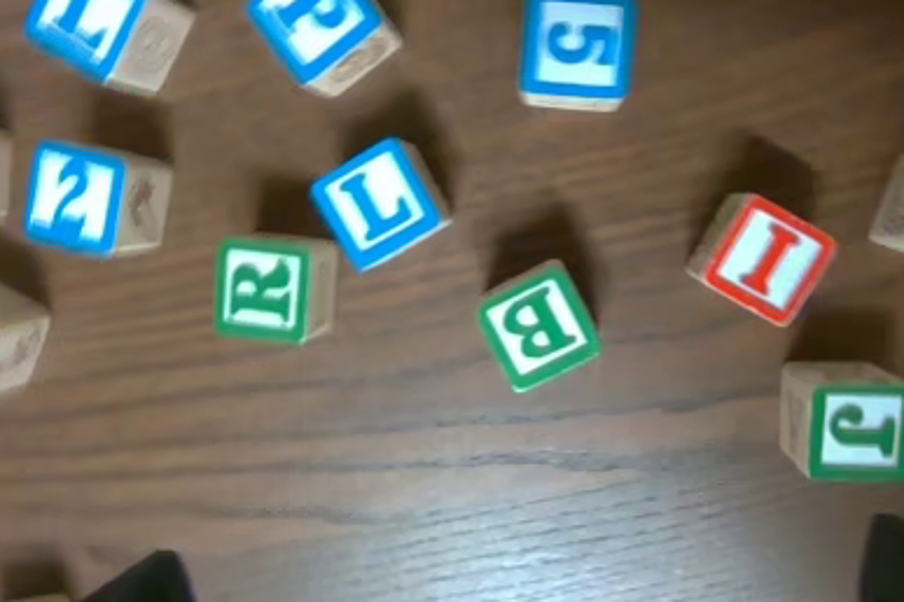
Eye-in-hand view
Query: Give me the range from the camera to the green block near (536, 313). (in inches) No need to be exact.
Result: About 9 inches.
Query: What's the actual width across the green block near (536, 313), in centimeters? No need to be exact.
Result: I'd estimate 3 centimeters.
